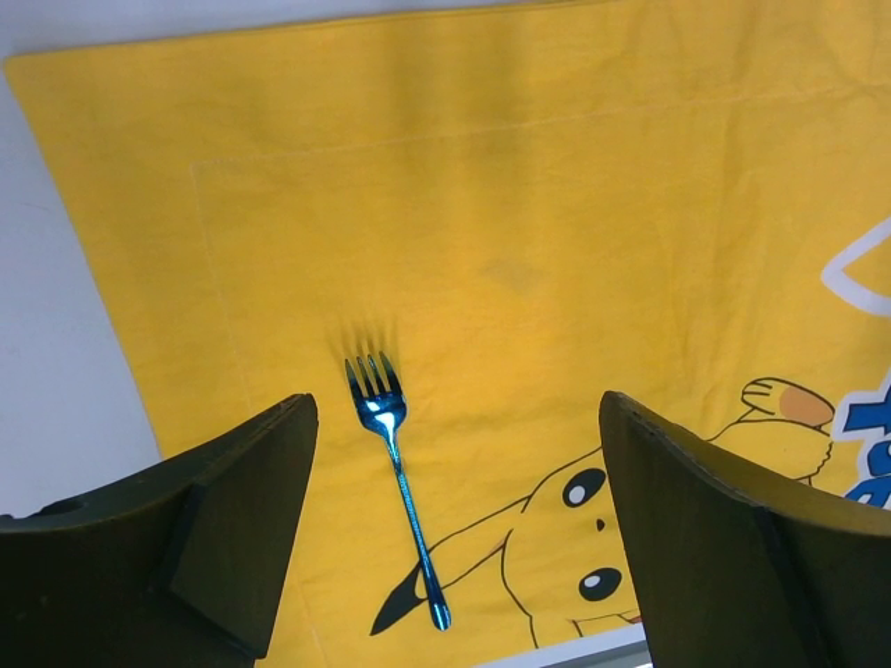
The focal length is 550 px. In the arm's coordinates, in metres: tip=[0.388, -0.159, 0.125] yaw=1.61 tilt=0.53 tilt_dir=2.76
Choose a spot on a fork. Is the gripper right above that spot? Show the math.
Fork: pixel (382, 409)
Spot straight below the gripper: (405, 291)
Gap right in the picture ≈ -0.013 m
Gap up in the picture ≈ -0.060 m
Picture right, in the arm's axes = (cos(yaw), sin(yaw)) = (cos(1.61), sin(1.61)) = (-0.039, 0.999)
Picture up, in the arm's axes = (-sin(yaw), cos(yaw)) = (-0.999, -0.039)
Move = gap right × picture right + gap up × picture up = -0.013 × (-0.039, 0.999) + (-0.060) × (-0.999, -0.039) = (0.060, -0.011) m
Goal = tip + move = (0.388, -0.159) + (0.060, -0.011) = (0.448, -0.170) m
Length of the move = √(0.060² + (-0.011)²) = 0.061 m
Lined up (within 0.02 m)? 0.061 ≥ 0.02, so no
